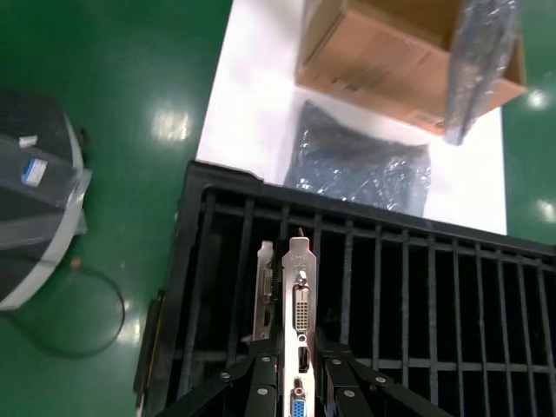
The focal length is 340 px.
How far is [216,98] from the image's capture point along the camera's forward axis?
1.637 feet

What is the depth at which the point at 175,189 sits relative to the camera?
1078 millimetres

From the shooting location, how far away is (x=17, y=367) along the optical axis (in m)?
0.848

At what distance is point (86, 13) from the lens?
1091 mm

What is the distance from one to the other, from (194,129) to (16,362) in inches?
31.94

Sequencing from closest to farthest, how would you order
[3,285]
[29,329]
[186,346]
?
[186,346] < [3,285] < [29,329]

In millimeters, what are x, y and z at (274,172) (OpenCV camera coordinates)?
(-8, -56, 503)

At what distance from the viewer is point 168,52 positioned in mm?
1165

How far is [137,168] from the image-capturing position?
105.0 cm

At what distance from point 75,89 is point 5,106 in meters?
0.308

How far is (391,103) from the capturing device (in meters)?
0.564

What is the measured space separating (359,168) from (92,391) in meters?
0.903

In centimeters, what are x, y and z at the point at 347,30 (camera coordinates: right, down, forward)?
(8.6, -23.1, 43.3)

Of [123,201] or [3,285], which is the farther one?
[123,201]

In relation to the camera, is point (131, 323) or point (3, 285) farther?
point (131, 323)

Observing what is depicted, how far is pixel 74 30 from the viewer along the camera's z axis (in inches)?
41.99

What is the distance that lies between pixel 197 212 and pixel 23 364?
0.882 metres
